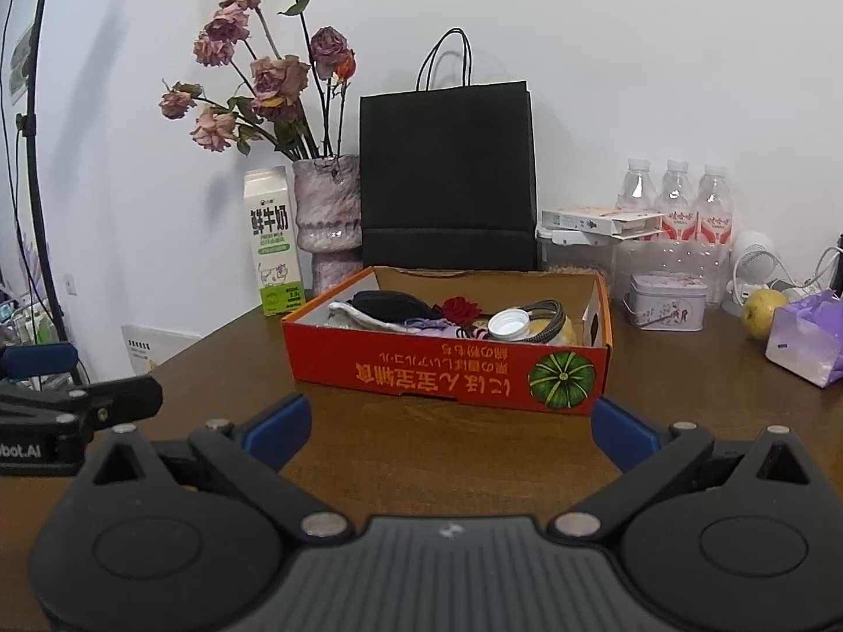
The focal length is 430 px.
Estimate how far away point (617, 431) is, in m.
0.109
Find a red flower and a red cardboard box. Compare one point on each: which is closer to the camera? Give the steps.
Red flower: at (466, 311), depth ≈ 57.1 cm
Red cardboard box: at (469, 371), depth ≈ 38.3 cm
Depths: 38.3 < 57.1
Answer: red cardboard box
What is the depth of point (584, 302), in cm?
56.1
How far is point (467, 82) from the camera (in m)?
0.628
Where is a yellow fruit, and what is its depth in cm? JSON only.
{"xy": [759, 308], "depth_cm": 45.1}
